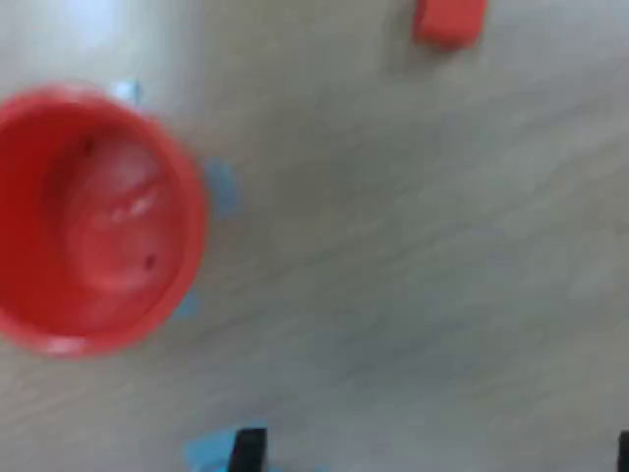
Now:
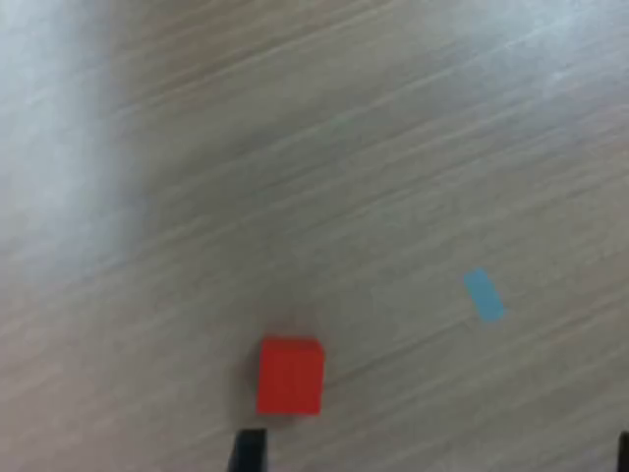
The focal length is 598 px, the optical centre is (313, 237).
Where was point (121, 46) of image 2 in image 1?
out of view
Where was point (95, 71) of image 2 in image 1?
out of view
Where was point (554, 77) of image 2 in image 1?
out of view
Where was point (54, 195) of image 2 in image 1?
out of view
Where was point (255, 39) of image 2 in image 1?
out of view
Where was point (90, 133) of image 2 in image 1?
out of view
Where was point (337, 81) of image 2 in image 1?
out of view
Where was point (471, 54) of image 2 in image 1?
out of view
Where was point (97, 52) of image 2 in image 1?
out of view
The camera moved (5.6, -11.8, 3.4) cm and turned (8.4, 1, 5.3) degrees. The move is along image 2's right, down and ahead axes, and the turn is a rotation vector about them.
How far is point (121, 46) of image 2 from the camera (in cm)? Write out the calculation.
In image 1: out of view, so can't triangulate
Estimated depth ≈ 25.6 cm
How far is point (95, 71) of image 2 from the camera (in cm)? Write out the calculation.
In image 1: out of view, so can't triangulate
Estimated depth ≈ 25.6 cm
